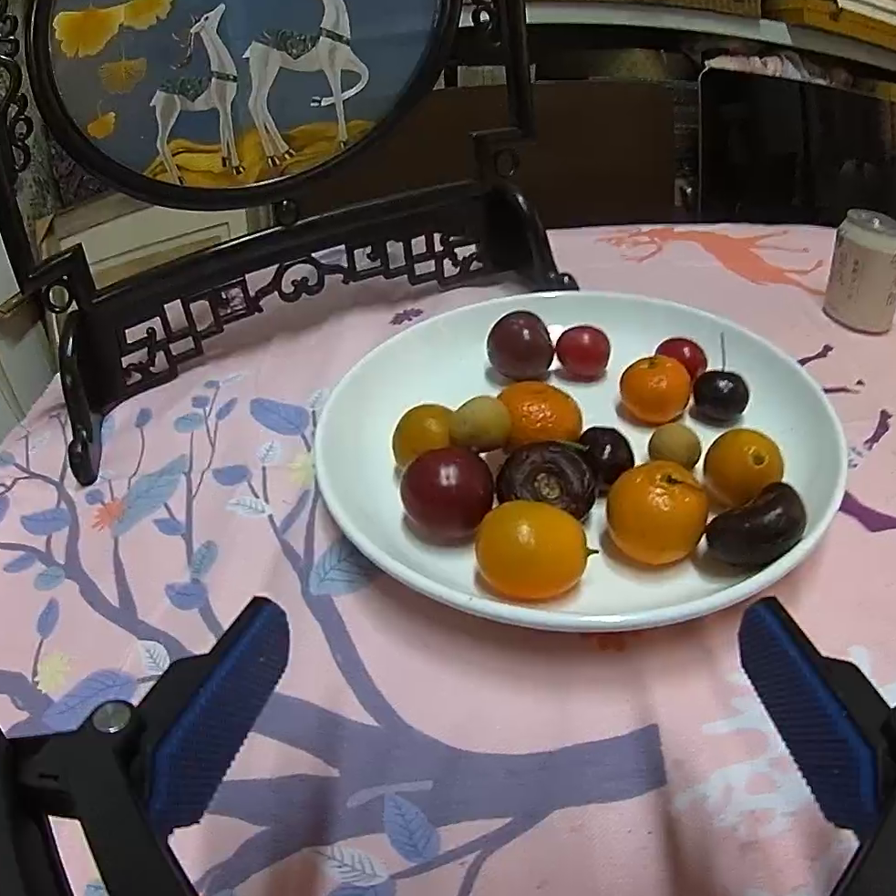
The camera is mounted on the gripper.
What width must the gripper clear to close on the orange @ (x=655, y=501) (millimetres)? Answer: Just about 39 millimetres.
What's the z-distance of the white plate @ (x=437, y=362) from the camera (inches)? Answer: The depth is 13.1 inches.
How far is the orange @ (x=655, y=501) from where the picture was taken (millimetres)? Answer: The orange @ (x=655, y=501) sits about 201 millimetres away.
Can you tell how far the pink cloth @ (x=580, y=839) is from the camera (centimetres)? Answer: I'd estimate 14.0 centimetres.
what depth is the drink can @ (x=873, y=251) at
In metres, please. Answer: 0.344 metres or so.
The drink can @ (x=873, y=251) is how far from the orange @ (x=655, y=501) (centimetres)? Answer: About 31.3 centimetres.
